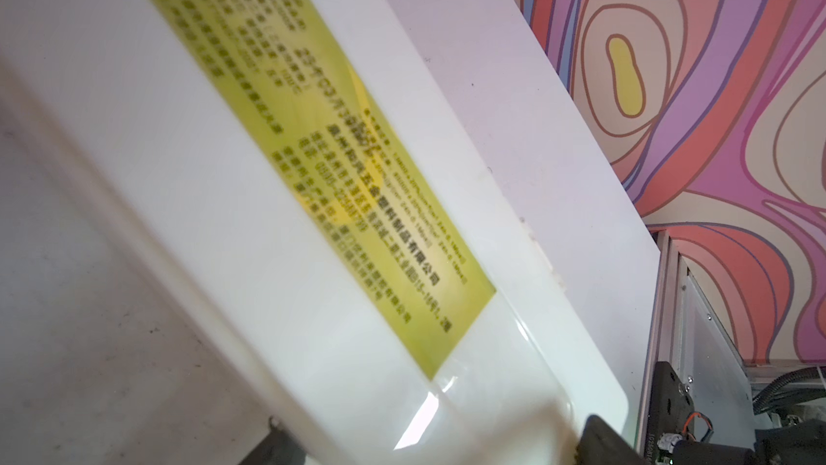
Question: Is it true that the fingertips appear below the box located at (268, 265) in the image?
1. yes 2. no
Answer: 1

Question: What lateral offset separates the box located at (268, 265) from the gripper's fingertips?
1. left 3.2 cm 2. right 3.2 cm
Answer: 1

